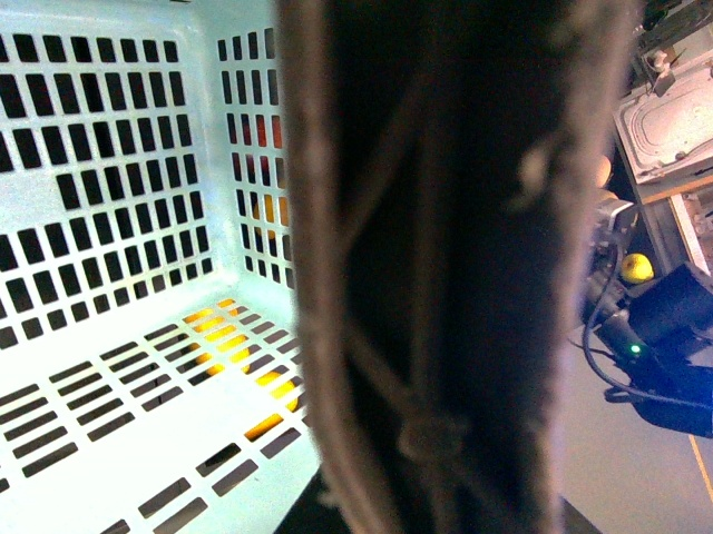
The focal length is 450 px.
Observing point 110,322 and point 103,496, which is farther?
point 110,322

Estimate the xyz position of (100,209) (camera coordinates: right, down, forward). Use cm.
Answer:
(-16.0, -4.0, 27.7)

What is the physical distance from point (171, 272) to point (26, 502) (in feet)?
0.51

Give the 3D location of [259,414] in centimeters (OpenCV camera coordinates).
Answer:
(-5.6, 8.1, 25.5)

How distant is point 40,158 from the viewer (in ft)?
0.80

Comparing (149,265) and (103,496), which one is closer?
(103,496)

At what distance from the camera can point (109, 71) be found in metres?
0.25

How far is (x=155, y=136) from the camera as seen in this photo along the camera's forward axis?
284 millimetres

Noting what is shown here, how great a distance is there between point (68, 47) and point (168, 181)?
0.09 m

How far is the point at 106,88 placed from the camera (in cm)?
25.6

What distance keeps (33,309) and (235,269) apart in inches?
5.12

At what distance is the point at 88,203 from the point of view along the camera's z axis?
27.0 cm

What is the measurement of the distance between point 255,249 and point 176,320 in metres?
0.08

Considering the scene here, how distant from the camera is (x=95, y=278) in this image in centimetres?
28.8

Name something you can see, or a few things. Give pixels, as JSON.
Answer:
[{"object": "handle", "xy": [446, 267]}]

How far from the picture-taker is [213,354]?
29.1cm

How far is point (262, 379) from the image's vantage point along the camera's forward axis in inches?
10.86
